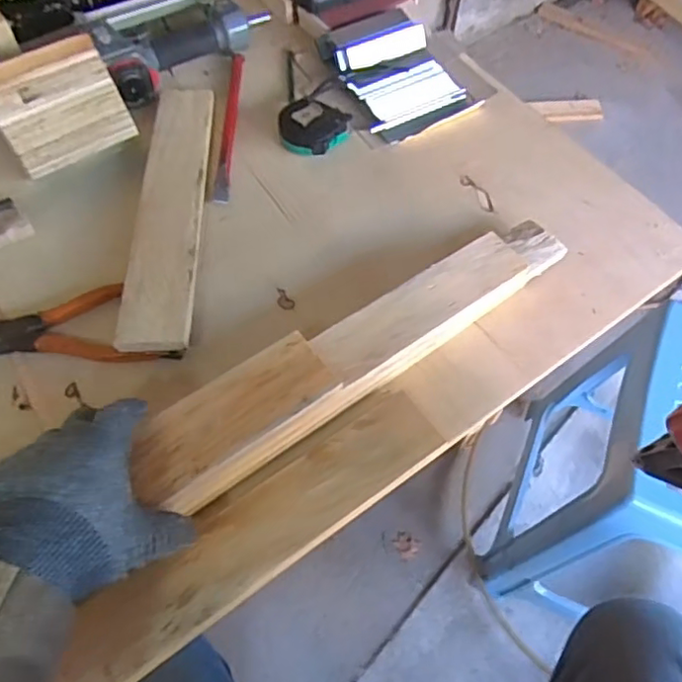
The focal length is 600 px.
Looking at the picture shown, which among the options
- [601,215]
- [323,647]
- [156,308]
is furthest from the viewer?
[323,647]

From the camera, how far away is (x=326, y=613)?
1009 mm

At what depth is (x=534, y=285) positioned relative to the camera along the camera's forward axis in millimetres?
611

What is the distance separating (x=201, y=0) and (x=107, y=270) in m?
0.397

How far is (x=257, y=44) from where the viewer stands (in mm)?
772

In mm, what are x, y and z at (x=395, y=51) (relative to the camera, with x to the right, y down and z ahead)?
(67, -353, 736)

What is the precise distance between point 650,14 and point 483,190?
1.557 metres

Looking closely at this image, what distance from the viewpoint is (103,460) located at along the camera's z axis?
371mm

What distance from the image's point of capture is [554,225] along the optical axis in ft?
2.129

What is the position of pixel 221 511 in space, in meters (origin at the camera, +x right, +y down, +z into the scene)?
(-0.093, 0.133, 0.472)

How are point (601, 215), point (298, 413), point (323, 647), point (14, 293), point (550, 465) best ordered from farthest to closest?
point (550, 465), point (323, 647), point (601, 215), point (14, 293), point (298, 413)

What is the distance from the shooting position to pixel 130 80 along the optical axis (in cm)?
67.6

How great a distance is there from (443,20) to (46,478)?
5.193ft

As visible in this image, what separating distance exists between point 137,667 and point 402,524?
72.5 cm

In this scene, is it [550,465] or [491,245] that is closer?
[491,245]

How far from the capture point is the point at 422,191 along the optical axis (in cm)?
65.6

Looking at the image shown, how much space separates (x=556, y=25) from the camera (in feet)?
5.672

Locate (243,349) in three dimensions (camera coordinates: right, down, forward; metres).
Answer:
(-0.090, 0.008, 0.559)

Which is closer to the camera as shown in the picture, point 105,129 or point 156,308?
point 156,308

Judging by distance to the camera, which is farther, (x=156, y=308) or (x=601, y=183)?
(x=601, y=183)

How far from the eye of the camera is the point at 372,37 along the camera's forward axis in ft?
2.428

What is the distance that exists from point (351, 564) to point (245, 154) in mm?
720

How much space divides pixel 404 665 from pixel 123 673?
2.222 ft
